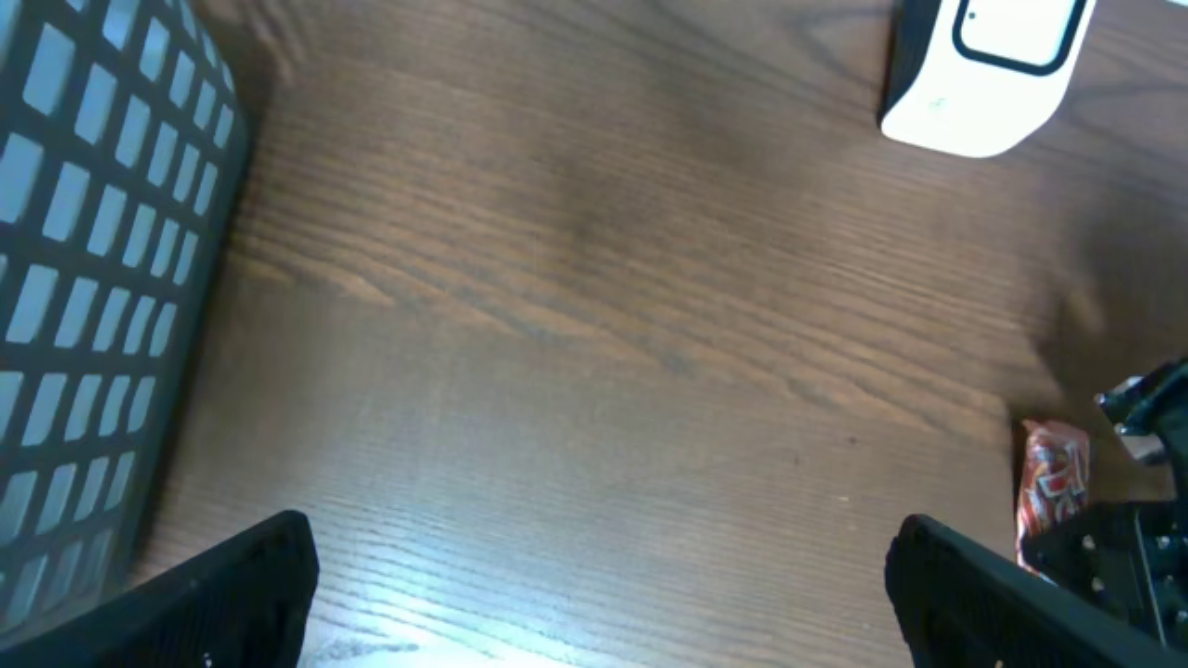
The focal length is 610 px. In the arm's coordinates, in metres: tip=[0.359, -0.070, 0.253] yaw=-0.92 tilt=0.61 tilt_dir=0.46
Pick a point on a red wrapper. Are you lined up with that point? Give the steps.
Red wrapper: at (1053, 485)
Where the gripper would land, going straight down: (535, 455)
Error right in the image ~ 0.332 m
Error up in the image ~ -0.018 m
Image right, in the arm's axes = (cos(yaw), sin(yaw)) = (cos(-0.92), sin(-0.92)) = (0.606, -0.796)
Image up, in the arm's axes = (-sin(yaw), cos(yaw)) = (0.796, 0.606)
Move = error right * image right + error up * image up = 0.332 * (0.606, -0.796) + (-0.018) * (0.796, 0.606) = (0.187, -0.275) m
Goal = tip + move = (0.359, -0.070) + (0.187, -0.275) = (0.546, -0.345) m
Distance to move = sqrt(0.187**2 + (-0.275)**2) = 0.333 m
Lined up (within 0.02 m)? 0.333 >= 0.02, so no
